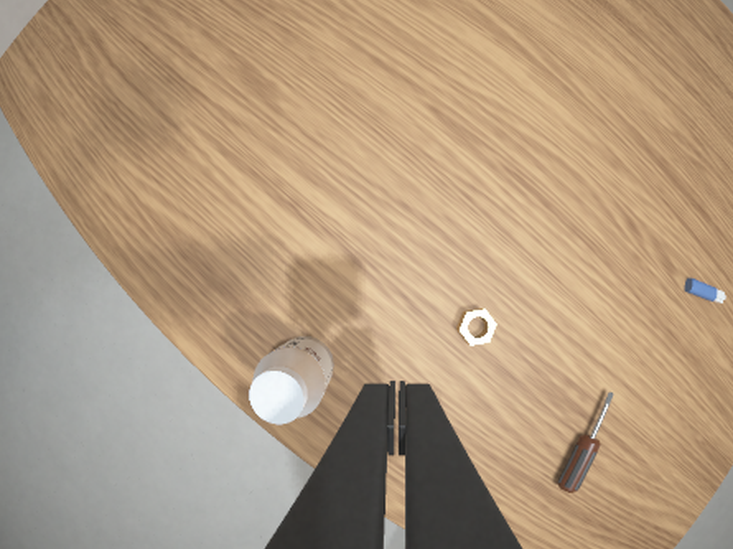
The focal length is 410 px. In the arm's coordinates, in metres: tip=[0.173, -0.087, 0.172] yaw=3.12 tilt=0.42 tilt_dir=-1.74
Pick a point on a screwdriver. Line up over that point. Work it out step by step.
Screwdriver: pixel (582, 455)
Where the gripper would land: (380, 328)
Offset right in the image ≈ 0.169 m
Offset up in the image ≈ -0.113 m
Image right, in the arm's axes = (cos(yaw), sin(yaw)) = (cos(3.12), sin(3.12)) = (-1.000, 0.022)
Image up, in the arm's axes = (-sin(yaw), cos(yaw)) = (-0.022, -1.000)
Move = offset right × image right + offset up × image up = 0.169 × (-1.000, 0.022) + (-0.113) × (-0.022, -1.000) = (-0.167, 0.117) m
New position = tip + move = (0.173, -0.087) + (-0.167, 0.117) = (0.006, 0.030) m
Distance to move = √((-0.167)² + 0.117²) = 0.204 m
Lined up before moving (within 0.02 m)? 0.204 ≥ 0.02, so no
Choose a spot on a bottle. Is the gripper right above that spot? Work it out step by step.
Bottle: pixel (292, 380)
Where the gripper would land: (380, 328)
Offset right in the image ≈ -0.048 m
Offset up in the image ≈ -0.019 m
Image right, in the arm's axes = (cos(yaw), sin(yaw)) = (cos(3.12), sin(3.12)) = (-1.000, 0.022)
Image up, in the arm's axes = (-sin(yaw), cos(yaw)) = (-0.022, -1.000)
Move = offset right × image right + offset up × image up = -0.048 × (-1.000, 0.022) + (-0.019) × (-0.022, -1.000) = (0.048, 0.018) m
New position = tip + move = (0.173, -0.087) + (0.048, 0.018) = (0.221, -0.069) m
Distance to move = √(0.048² + 0.018²) = 0.051 m
Lined up (within 0.02 m)? 0.051 ≥ 0.02, so no
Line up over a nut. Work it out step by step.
Nut: pixel (483, 333)
Where the gripper would land: (380, 328)
Offset right in the image ≈ 0.080 m
Offset up in the image ≈ -0.004 m
Image right, in the arm's axes = (cos(yaw), sin(yaw)) = (cos(3.12), sin(3.12)) = (-1.000, 0.022)
Image up, in the arm's axes = (-sin(yaw), cos(yaw)) = (-0.022, -1.000)
Move = offset right × image right + offset up × image up = 0.080 × (-1.000, 0.022) + (-0.004) × (-0.022, -1.000) = (-0.080, 0.006) m
New position = tip + move = (0.173, -0.087) + (-0.080, 0.006) = (0.093, -0.081) m
Distance to move = √((-0.080)² + 0.006²) = 0.080 m
Lined up before moving (within 0.02 m)? 0.080 ≥ 0.02, so no
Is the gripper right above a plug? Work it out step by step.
Plug: pixel (704, 290)
Where the gripper would land: (380, 328)
Offset right in the image ≈ 0.315 m
Offset up in the image ≈ 0.022 m
Image right, in the arm's axes = (cos(yaw), sin(yaw)) = (cos(3.12), sin(3.12)) = (-1.000, 0.022)
Image up, in the arm's axes = (-sin(yaw), cos(yaw)) = (-0.022, -1.000)
Move = offset right × image right + offset up × image up = 0.315 × (-1.000, 0.022) + 0.022 × (-0.022, -1.000) = (-0.315, -0.015) m
New position = tip + move = (0.173, -0.087) + (-0.315, -0.015) = (-0.142, -0.102) m
Distance to move = √((-0.315)² + (-0.015)²) = 0.315 m
Lined up (within 0.02 m)? 0.315 ≥ 0.02, so no
